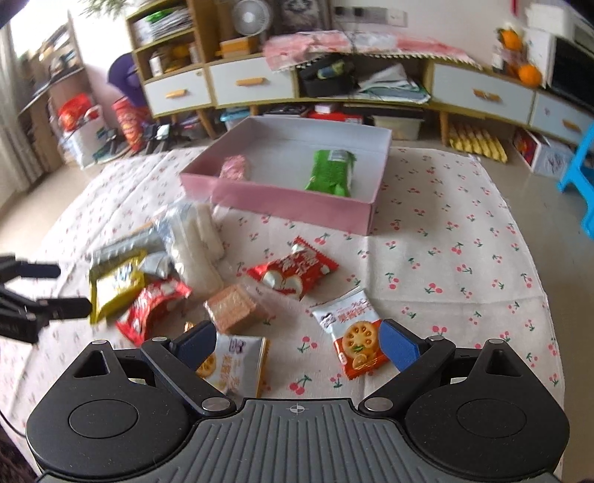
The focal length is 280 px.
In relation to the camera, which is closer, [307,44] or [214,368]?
[214,368]

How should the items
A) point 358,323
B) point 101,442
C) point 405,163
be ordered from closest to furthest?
point 101,442, point 358,323, point 405,163

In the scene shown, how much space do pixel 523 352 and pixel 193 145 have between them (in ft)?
4.74

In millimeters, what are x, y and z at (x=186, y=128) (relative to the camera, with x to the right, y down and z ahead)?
(-559, -578, 1249)

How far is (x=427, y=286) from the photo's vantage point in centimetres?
23.4

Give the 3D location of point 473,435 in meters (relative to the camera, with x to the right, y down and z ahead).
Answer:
(0.036, 0.039, 0.038)

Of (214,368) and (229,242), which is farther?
(229,242)

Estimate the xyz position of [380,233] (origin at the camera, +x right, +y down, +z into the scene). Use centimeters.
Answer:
(8.9, -0.9, 28.7)

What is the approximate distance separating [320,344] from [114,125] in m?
1.90

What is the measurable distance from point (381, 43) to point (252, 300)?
1.04 m

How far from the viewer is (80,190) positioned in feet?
4.14

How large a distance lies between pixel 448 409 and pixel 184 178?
1.171ft

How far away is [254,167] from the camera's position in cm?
40.4

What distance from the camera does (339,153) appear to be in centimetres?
32.3

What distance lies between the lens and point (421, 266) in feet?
0.82

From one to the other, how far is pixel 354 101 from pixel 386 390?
110.3 cm

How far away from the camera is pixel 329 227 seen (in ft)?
0.99

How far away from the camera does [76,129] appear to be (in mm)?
1229

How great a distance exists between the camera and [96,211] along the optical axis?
0.40 metres

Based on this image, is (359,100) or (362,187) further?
(359,100)

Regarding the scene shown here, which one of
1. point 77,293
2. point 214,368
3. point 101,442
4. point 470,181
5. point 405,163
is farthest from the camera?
point 405,163

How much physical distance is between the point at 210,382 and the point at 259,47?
122.0 centimetres

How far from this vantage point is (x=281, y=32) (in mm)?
1010
